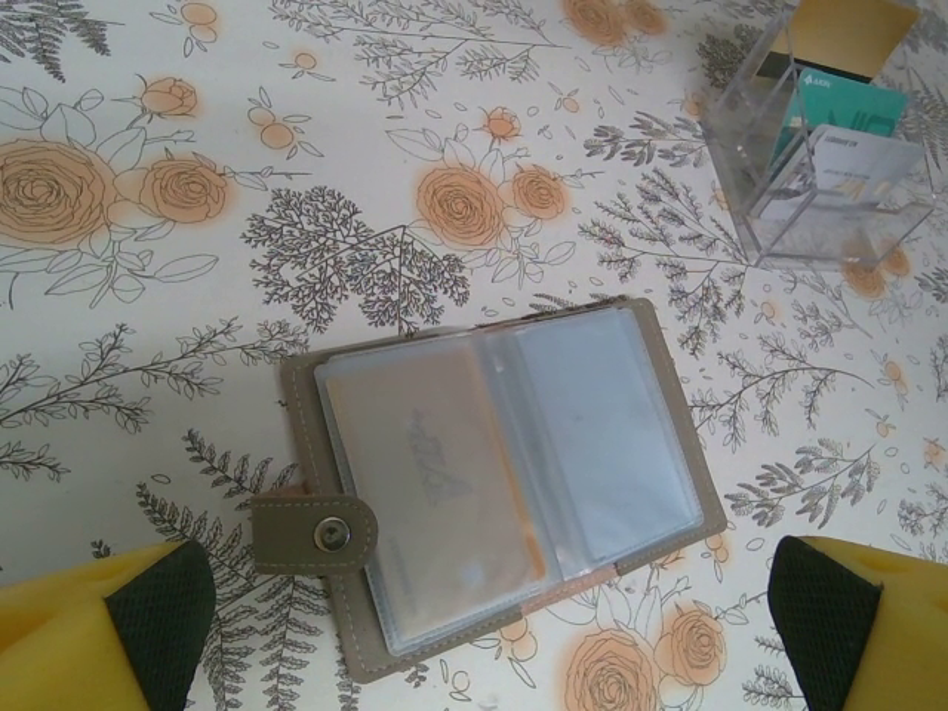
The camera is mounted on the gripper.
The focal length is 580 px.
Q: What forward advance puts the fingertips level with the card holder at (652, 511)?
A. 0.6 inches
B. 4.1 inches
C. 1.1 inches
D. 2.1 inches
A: B
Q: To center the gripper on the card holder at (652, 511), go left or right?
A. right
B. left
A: A
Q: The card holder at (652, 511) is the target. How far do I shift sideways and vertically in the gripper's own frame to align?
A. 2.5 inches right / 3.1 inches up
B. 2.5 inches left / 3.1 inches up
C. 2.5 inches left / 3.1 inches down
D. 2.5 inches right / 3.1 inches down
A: D
